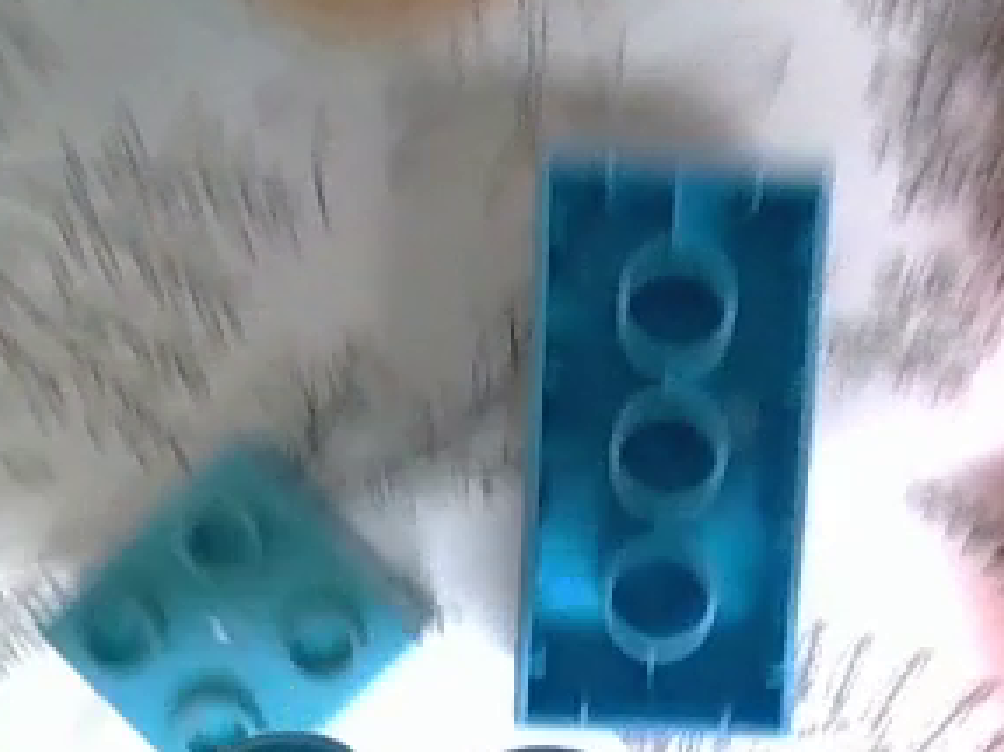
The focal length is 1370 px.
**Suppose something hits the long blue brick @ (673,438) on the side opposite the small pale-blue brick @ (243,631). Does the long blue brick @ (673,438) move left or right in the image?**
Left.

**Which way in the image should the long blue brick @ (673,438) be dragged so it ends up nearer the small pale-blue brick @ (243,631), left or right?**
Left.

